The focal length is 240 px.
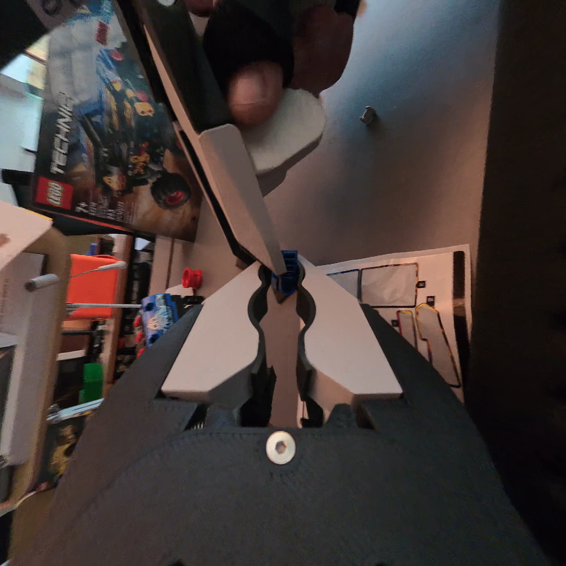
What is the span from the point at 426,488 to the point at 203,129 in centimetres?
11.6

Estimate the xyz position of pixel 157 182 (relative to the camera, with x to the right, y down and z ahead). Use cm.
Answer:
(-18.1, -14.4, 34.2)

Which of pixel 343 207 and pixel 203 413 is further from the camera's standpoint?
pixel 343 207

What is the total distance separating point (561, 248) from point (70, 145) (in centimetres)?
42.5

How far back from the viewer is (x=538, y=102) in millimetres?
82

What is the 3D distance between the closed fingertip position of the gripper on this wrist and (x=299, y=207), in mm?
72

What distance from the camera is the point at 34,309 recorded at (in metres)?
0.265

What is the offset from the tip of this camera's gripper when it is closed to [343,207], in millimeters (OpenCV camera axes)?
(42, -37, 14)

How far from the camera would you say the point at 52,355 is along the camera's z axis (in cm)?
28.3

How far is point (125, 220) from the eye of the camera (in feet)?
1.080

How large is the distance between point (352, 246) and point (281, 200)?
0.320 feet

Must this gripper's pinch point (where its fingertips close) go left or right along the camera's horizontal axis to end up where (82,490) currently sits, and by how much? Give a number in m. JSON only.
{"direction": "left", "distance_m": 0.039}

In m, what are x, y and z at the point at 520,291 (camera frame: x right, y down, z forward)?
(0.081, 0.003, 0.081)

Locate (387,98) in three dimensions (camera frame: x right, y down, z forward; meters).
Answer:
(0.066, -0.116, 0.149)

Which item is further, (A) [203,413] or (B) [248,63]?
(B) [248,63]

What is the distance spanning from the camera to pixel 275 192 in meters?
0.232

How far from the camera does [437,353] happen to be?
113 mm

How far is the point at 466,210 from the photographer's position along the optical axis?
0.365 feet

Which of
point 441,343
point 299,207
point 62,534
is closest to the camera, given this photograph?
point 62,534

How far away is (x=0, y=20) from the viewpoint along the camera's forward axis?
0.097 m

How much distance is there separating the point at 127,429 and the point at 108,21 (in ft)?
1.445

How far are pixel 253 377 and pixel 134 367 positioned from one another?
0.035 m

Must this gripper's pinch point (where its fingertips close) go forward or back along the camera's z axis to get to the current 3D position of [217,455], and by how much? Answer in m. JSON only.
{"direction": "back", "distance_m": 0.104}

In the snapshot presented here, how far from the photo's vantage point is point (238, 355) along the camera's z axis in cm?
7.4

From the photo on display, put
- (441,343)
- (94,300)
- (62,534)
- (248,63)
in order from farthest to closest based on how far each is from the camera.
(94,300) > (441,343) > (248,63) > (62,534)

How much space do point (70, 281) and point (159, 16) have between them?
183.7 centimetres

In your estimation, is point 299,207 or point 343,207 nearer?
point 343,207
